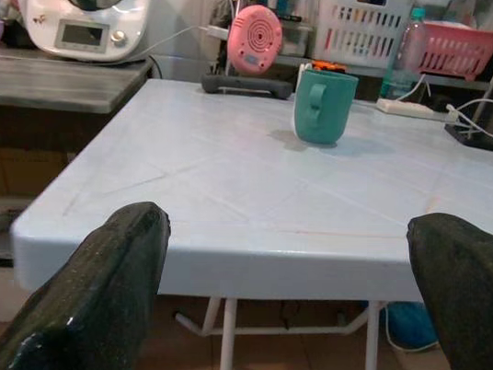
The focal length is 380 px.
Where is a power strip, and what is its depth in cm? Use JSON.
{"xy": [391, 107], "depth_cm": 85.9}
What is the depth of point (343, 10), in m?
0.90
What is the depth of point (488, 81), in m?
1.05
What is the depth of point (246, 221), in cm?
30.4
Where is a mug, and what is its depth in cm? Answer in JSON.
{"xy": [326, 93], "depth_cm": 48.7}
